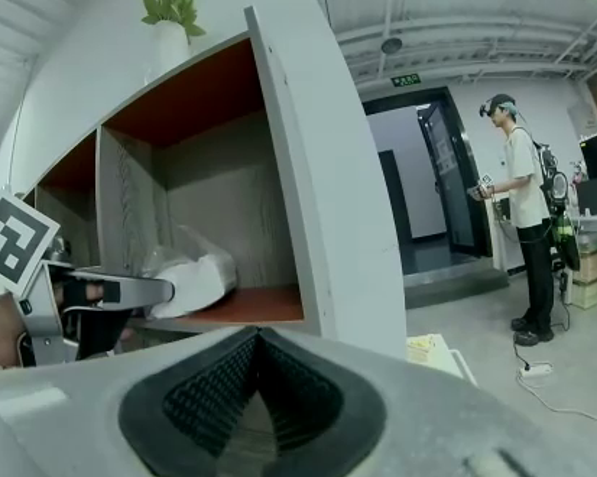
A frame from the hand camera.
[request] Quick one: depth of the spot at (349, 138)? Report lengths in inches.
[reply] About 10.7 inches.
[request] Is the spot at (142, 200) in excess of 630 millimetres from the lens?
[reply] no
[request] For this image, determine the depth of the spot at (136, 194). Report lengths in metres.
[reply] Roughly 0.272 metres.
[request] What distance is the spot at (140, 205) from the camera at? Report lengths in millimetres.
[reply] Estimated at 278 millimetres.
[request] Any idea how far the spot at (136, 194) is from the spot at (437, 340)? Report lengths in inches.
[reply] Approximately 41.4 inches.
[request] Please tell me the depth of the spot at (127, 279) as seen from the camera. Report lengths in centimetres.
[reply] The camera is 16.1 centimetres from the spot at (127, 279).
